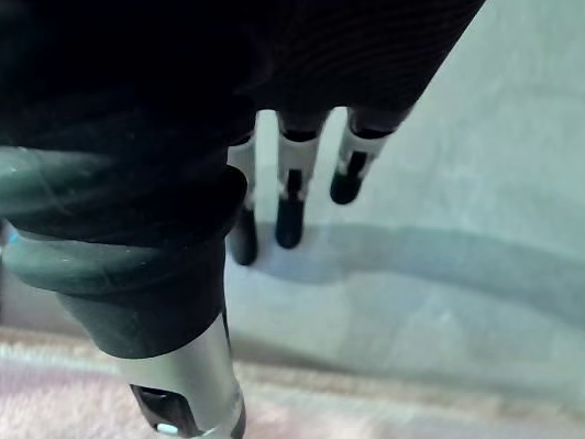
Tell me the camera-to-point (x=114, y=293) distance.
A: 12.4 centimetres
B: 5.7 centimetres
B: 5.7 centimetres
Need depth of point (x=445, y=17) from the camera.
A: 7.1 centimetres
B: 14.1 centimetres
A: 7.1 centimetres
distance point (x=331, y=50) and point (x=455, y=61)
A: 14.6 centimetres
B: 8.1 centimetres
A: 14.6 centimetres
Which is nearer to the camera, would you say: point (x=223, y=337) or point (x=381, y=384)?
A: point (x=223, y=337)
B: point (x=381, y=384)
A: point (x=223, y=337)
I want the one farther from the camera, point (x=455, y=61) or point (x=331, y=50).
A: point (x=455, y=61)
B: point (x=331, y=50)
A: point (x=455, y=61)
